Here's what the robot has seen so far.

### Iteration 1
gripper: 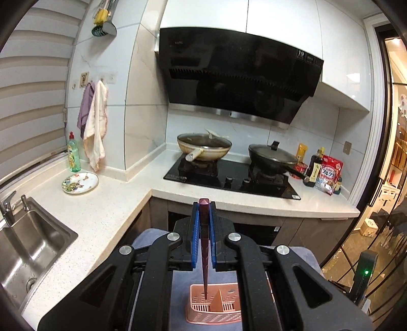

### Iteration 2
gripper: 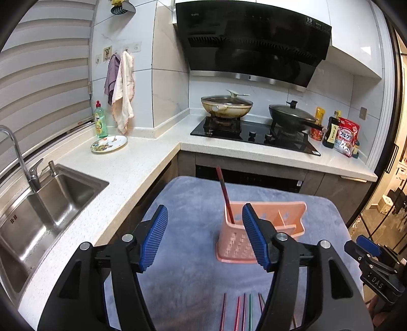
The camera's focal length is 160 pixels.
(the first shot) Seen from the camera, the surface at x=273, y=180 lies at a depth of eighty-nine centimetres.
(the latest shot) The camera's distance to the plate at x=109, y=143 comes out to sixty-nine centimetres.
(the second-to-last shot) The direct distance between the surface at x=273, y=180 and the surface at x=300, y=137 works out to fifty-one centimetres.
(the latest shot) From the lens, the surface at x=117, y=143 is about sixty-eight centimetres away.
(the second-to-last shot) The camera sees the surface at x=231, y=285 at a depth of twenty-four centimetres.
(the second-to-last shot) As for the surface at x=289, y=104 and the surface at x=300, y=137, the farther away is the surface at x=300, y=137.
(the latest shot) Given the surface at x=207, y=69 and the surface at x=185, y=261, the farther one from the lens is the surface at x=207, y=69.
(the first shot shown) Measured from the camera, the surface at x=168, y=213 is seventy-four centimetres away.
